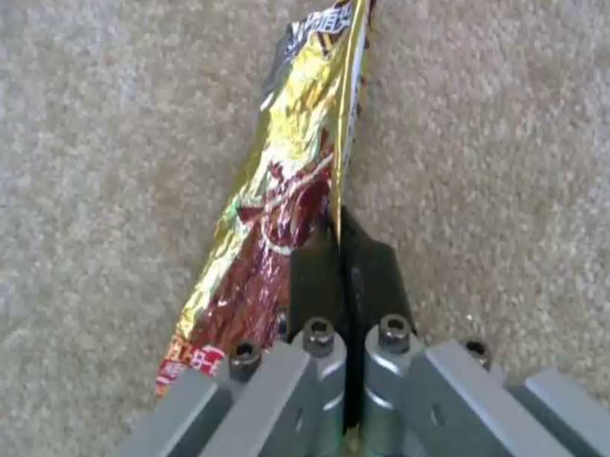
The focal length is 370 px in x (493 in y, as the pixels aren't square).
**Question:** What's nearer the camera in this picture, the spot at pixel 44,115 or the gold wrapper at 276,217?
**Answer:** The gold wrapper at 276,217

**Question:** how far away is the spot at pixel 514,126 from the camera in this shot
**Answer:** 0.150 metres

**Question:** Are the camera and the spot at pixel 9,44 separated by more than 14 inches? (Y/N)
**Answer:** N

